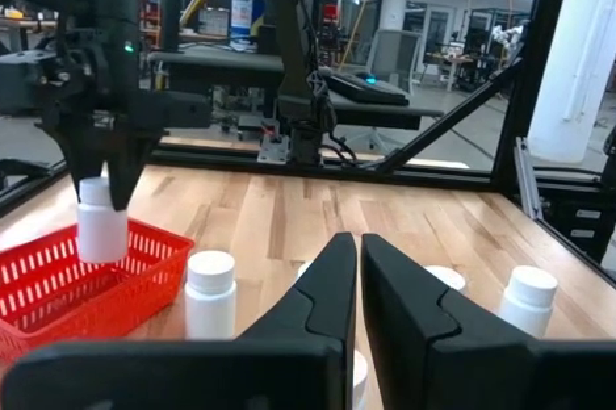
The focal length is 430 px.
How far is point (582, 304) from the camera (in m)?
0.523
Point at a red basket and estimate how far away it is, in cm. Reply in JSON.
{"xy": [29, 298], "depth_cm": 39.2}
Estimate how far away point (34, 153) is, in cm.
254.9
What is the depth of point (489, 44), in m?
3.853
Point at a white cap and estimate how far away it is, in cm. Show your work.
Position in the image: (209, 263)
Edge pixels: (188, 272), (233, 272)
Apparent size = 233 − 188 = 45 px
True size ≈ 3.4 cm
Depth = focal length × true size / apparent size = 430 × 3.4 / 45 = 32.5 cm
